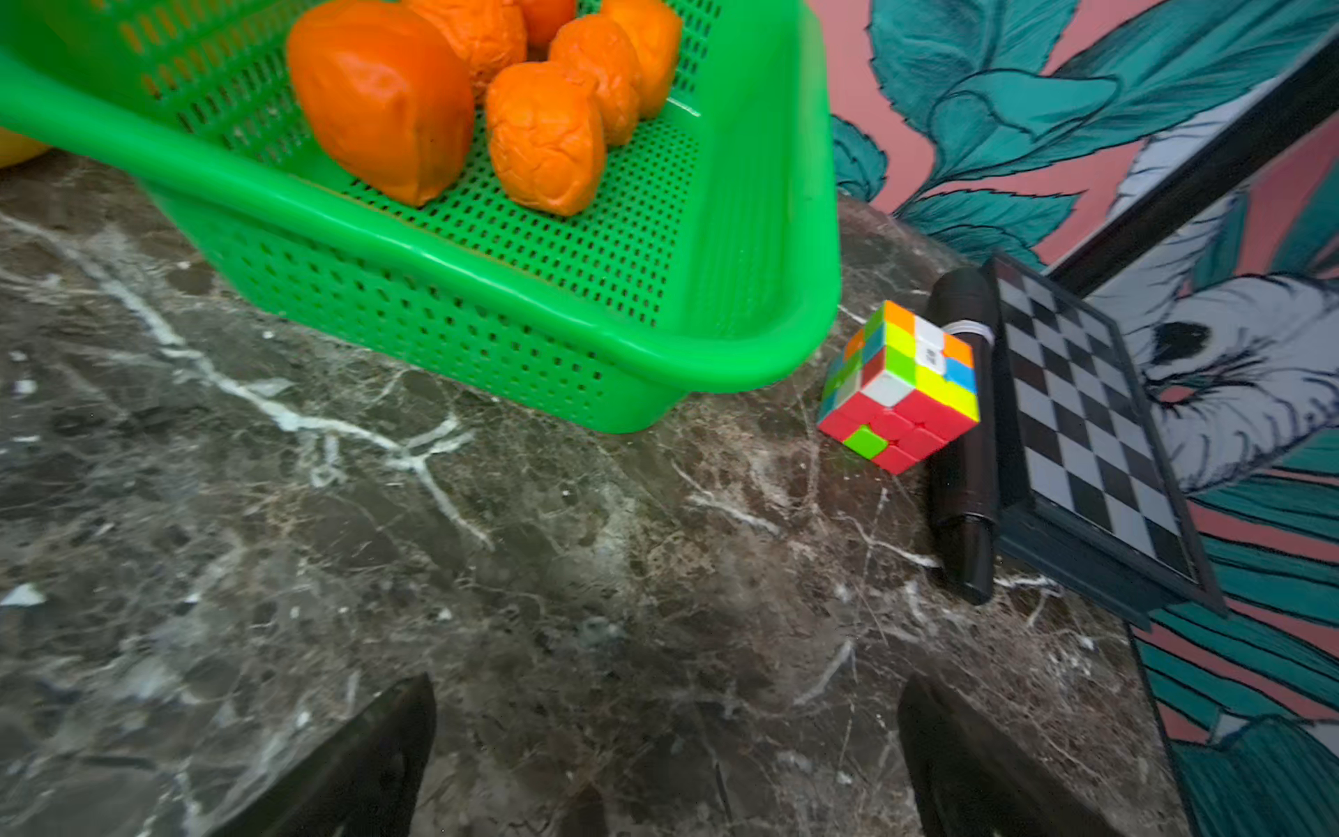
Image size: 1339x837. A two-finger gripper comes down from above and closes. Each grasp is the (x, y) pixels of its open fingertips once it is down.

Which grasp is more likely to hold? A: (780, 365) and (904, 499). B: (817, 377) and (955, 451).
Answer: B

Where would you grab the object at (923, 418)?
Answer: [[836, 335], [944, 460]]

